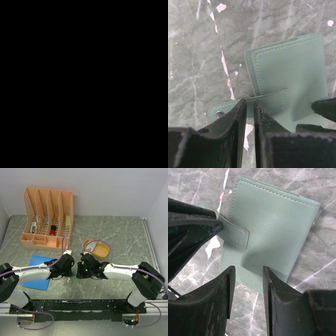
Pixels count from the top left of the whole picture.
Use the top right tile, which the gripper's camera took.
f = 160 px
Give me the range from the camera to the sage-green card holder seen at (292,68). (Unit: mm) -> Its depth is about 153 millimetres.
Give me the range from the camera to point (173,158). (Unit: mm) -> Its depth is about 32 millimetres.
Give me the range from the camera to point (332,126). (Unit: mm) -> Its depth is about 199 millimetres.
Give me the range from the camera to point (176,44). (Unit: mm) -> Its depth is about 139 millimetres.
Give me the range from the camera to point (199,104). (Unit: mm) -> Its depth is about 158 millimetres.
Give me the range from the camera to point (315,61). (Unit: mm) -> Its depth is about 158 millimetres.
